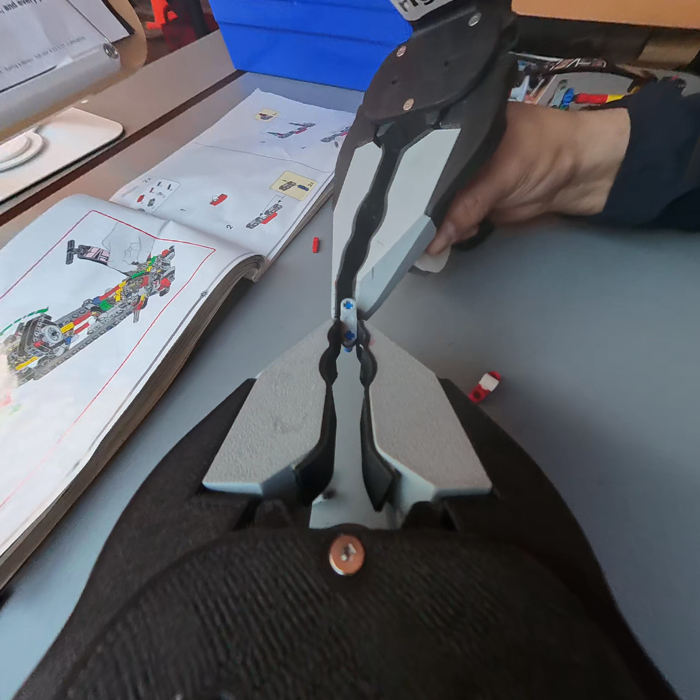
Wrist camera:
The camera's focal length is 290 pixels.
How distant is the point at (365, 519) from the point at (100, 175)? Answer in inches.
Just about 16.7 inches.
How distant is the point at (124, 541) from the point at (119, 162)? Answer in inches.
Just about 16.8 inches.
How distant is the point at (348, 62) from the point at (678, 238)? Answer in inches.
Just about 15.9 inches.
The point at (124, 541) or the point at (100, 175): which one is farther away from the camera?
The point at (100, 175) is further away.
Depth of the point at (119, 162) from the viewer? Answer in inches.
About 12.9 inches.
